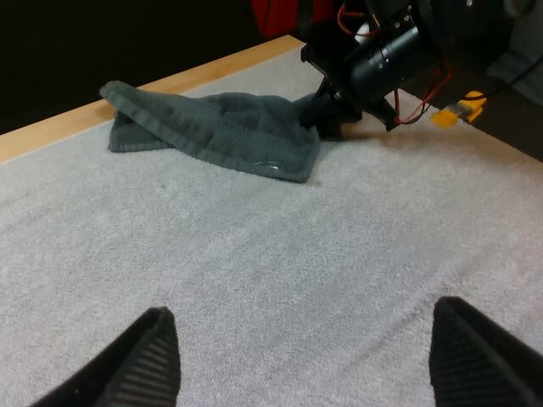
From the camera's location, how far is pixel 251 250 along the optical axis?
0.513 meters

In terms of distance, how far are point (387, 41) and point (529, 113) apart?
31.67 inches

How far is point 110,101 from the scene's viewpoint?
641 millimetres

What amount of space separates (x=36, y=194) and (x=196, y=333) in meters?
0.245

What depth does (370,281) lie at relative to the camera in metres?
0.493

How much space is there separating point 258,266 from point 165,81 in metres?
0.367

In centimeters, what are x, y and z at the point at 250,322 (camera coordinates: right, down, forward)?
(-2.8, 9.6, 45.2)

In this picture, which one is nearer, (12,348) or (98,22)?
(12,348)

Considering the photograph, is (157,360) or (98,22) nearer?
(157,360)

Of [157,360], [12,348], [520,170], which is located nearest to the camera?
[157,360]

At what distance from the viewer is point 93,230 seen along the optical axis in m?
0.516

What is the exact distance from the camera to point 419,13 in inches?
20.58

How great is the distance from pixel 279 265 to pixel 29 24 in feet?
1.986

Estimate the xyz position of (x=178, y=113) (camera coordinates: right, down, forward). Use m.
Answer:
(-0.129, -0.124, 0.643)

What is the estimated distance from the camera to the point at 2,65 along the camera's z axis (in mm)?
792

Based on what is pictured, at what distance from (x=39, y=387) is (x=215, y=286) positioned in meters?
0.162

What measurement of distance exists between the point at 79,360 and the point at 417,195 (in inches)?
15.22

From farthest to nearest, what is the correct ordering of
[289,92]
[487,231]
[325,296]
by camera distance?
[289,92] → [487,231] → [325,296]

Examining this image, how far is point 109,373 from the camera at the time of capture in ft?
0.254

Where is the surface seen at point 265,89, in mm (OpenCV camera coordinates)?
(-25, -177, 742)

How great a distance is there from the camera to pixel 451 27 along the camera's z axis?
1.658 ft

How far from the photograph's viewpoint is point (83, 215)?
1.736ft

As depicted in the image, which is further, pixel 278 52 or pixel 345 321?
pixel 278 52
